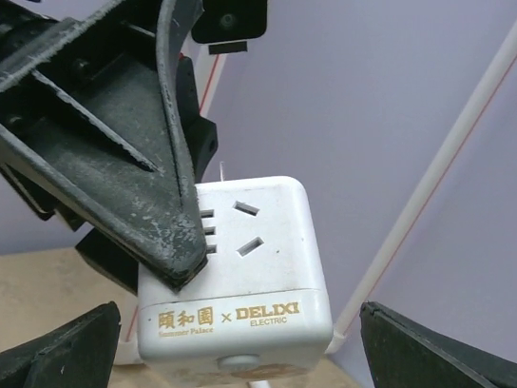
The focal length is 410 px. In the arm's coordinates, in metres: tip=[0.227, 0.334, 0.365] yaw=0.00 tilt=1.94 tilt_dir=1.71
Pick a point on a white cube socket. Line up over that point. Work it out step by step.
White cube socket: at (236, 330)
Spot straight below the gripper: (240, 307)
Gap right in the image ≈ -0.005 m
Gap up in the image ≈ -0.030 m
Image right, in the arm's axes = (cos(yaw), sin(yaw)) = (cos(0.00), sin(0.00)) = (1.000, 0.000)
Image up, in the arm's axes = (-sin(yaw), cos(yaw)) = (0.000, 1.000)
Move = gap right × image right + gap up × image up = -0.005 × (1.000, 0.000) + (-0.030) × (0.000, 1.000) = (-0.005, -0.030) m
Goal = tip + move = (0.227, 0.334) + (-0.005, -0.030) = (0.222, 0.304) m
Length of the move = √((-0.005)² + (-0.030)²) = 0.030 m
Lined up before moving (within 0.02 m)? 0.030 ≥ 0.02, so no
